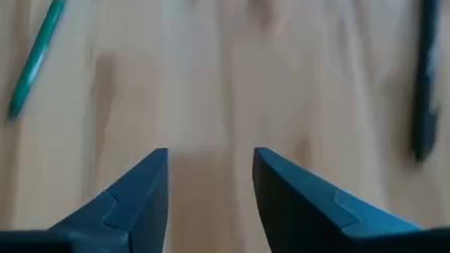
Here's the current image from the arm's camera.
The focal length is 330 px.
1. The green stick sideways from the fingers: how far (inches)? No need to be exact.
4 inches to the left
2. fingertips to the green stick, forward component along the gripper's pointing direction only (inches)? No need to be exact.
4 inches
